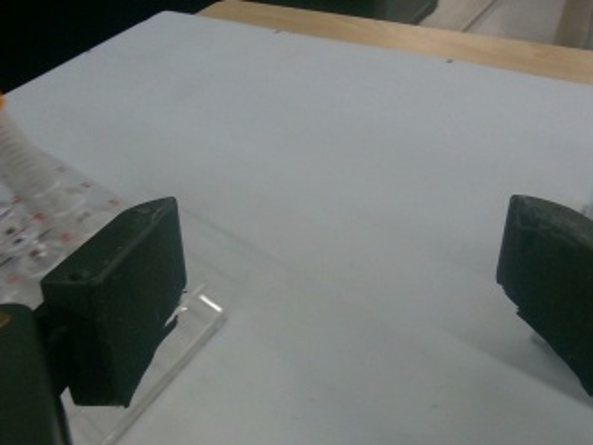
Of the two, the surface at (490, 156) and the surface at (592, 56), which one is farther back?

It would be the surface at (592, 56).

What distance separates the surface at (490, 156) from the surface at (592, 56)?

~20.7cm

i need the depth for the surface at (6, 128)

About 17.6cm.

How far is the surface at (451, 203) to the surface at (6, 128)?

Best guess: 23.1cm.

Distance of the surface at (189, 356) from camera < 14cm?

no

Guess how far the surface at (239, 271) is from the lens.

Estimated at 23.5cm.

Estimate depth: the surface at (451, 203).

Looks like 24.4cm.

